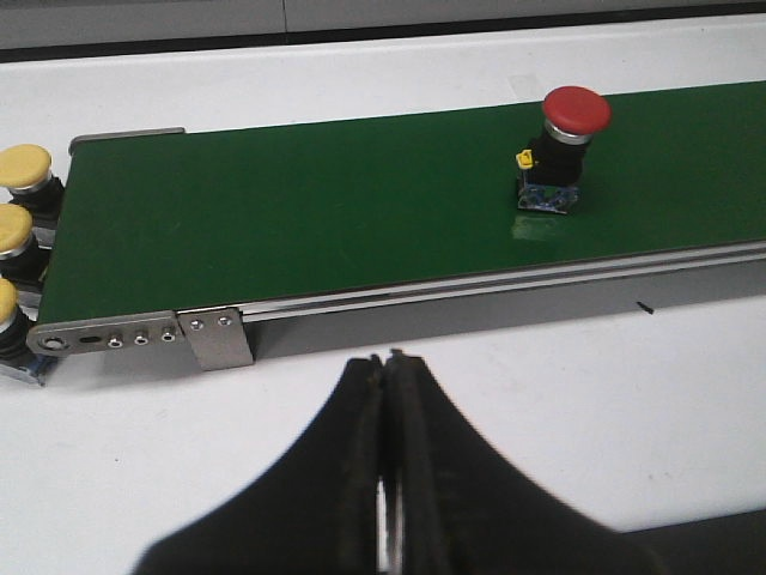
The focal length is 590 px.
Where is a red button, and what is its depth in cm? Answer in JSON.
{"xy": [581, 113], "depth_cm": 34.5}
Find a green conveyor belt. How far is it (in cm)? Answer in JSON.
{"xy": [217, 218], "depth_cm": 37.6}
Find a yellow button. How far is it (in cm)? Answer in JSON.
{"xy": [25, 164], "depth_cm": 39.3}
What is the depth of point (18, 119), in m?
0.53
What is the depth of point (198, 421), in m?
0.37
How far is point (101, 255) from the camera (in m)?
0.36
